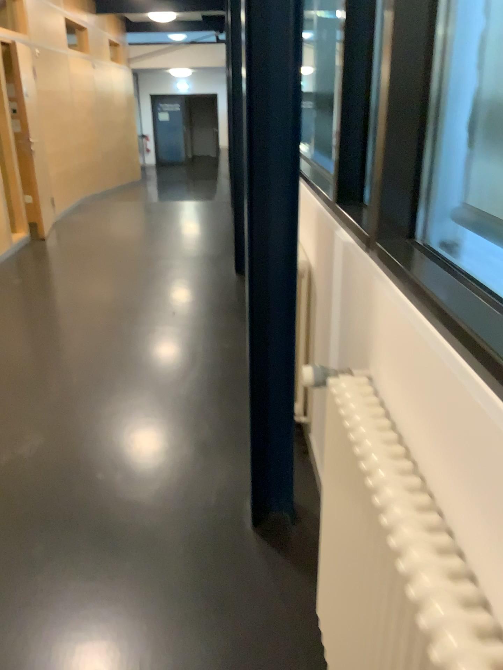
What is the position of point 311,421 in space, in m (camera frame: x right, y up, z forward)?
(0.24, -0.36, 2.17)

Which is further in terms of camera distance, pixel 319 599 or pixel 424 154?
pixel 319 599

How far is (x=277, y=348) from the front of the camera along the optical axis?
1.80m

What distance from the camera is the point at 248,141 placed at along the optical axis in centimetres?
164

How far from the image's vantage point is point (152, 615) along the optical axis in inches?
67.3

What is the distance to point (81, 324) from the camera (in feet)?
13.0

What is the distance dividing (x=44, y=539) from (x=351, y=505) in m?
1.38

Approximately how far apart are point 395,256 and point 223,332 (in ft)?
8.26

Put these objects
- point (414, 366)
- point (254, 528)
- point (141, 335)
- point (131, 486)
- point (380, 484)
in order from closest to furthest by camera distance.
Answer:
point (380, 484)
point (414, 366)
point (254, 528)
point (131, 486)
point (141, 335)

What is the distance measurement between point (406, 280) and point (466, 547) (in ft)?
1.76

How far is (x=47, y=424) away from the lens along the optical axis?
9.00 feet

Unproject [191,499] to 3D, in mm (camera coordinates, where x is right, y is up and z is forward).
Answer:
(-232, -677, 2205)

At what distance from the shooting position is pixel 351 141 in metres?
1.81

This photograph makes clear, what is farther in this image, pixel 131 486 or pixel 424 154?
pixel 131 486

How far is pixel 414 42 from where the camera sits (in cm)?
121

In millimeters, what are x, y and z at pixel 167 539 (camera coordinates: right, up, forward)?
(-296, -758, 2012)

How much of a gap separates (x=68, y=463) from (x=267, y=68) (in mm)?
1800

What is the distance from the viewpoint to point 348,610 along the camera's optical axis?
1.15 metres

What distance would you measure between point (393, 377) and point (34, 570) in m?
1.43

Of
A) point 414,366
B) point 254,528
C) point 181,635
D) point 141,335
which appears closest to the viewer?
point 414,366

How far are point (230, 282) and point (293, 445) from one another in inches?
93.8

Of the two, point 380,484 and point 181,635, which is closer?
point 380,484

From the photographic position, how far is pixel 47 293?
4613 mm
